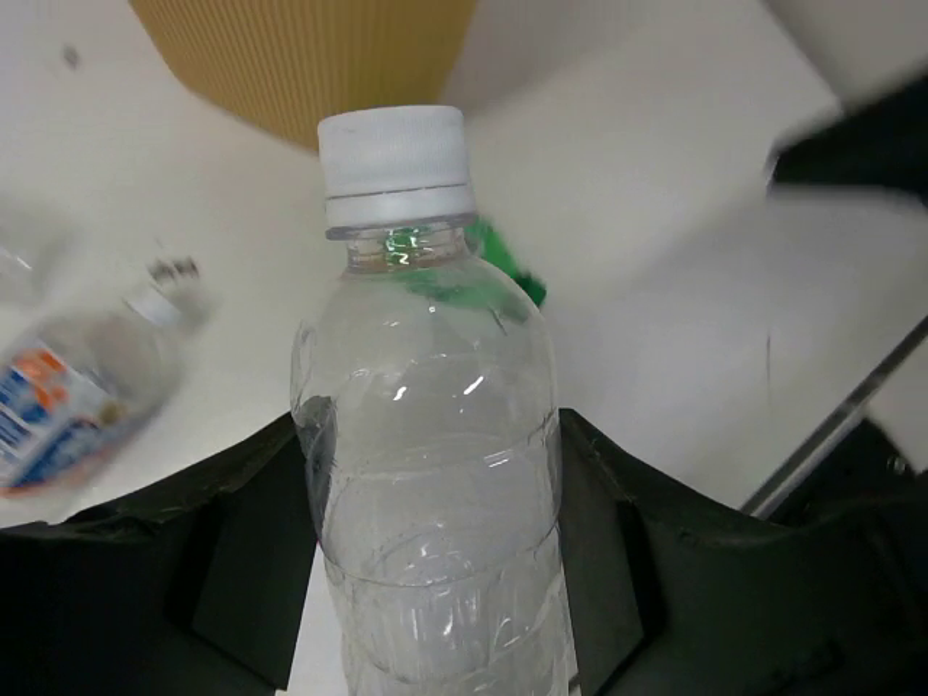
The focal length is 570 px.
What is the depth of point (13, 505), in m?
0.336
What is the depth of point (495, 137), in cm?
44.0
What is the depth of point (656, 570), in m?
0.064
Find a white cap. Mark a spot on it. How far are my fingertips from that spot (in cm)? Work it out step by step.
Where the fingertips would meet: at (440, 417), depth ~ 14.9 cm
White cap: at (395, 163), depth ~ 10.6 cm
Ahead = object depth - fingertip depth = 10.6 - 14.9 = -4.3 cm
Right of the fingertips ~ -0.7 cm
Down from the fingertips ~ -5.2 cm
Distance = sqrt(ahead**2 + right**2 + down**2) = sqrt((-4.3)**2 + (-0.7)**2 + (-5.2)**2) = 6.8 cm
